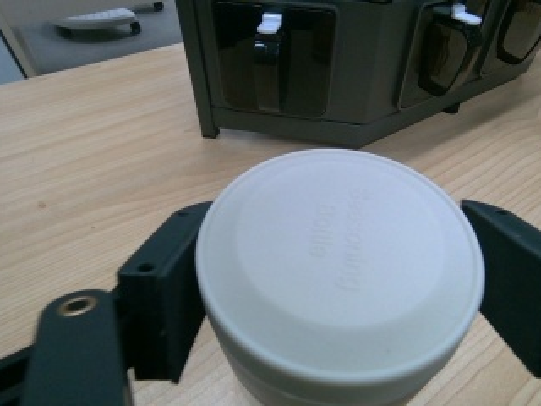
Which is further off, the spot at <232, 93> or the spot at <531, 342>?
spot at <232, 93>
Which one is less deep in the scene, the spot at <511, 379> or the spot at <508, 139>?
spot at <511, 379>
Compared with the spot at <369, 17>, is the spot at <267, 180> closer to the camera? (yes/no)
yes
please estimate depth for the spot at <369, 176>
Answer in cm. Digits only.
8.6
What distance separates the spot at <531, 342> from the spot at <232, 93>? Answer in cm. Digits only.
26.6
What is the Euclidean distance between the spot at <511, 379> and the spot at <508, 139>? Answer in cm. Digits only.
23.5
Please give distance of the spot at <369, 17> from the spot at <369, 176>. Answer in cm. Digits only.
20.7
